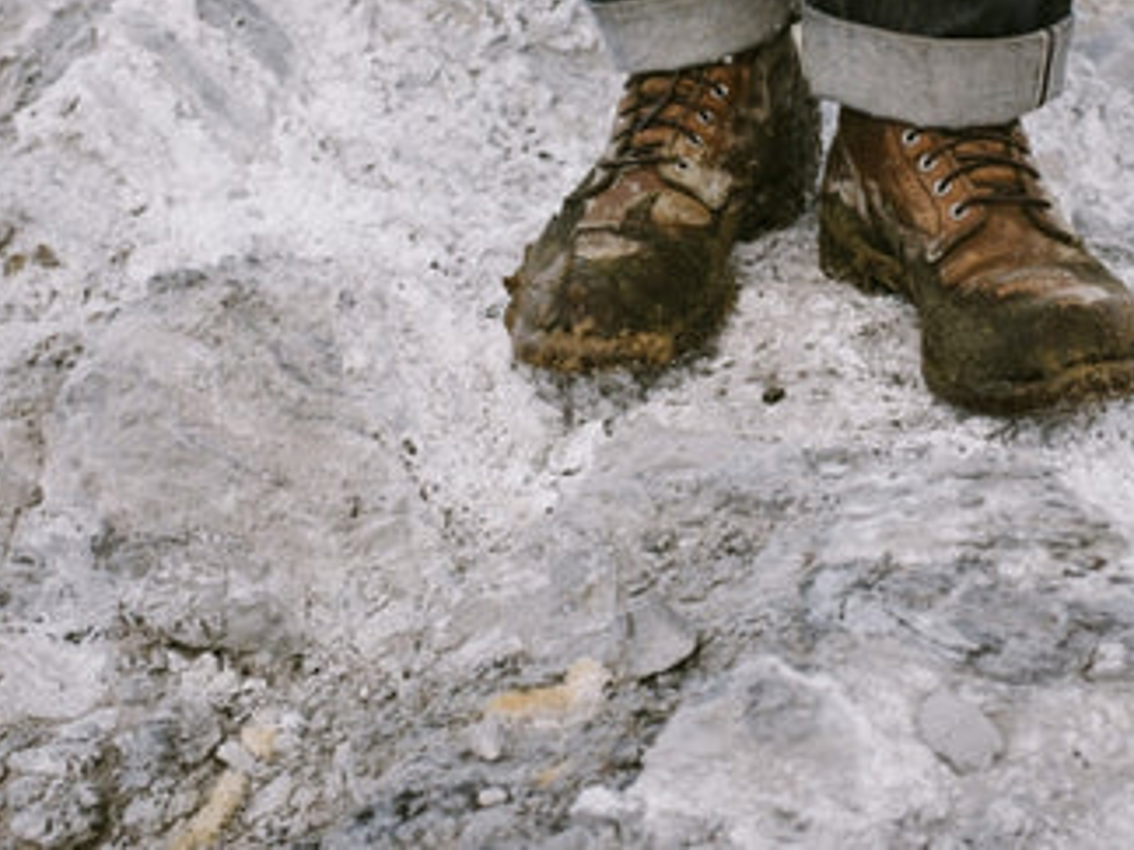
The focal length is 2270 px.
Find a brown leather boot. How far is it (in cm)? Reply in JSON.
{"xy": [981, 267], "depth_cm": 156.4}
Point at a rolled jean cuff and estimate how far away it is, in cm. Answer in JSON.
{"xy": [932, 71], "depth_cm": 156.2}
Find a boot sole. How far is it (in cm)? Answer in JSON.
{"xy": [995, 393], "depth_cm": 152.4}
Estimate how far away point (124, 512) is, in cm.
149.1
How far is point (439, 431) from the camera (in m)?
1.58
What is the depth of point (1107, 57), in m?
2.00
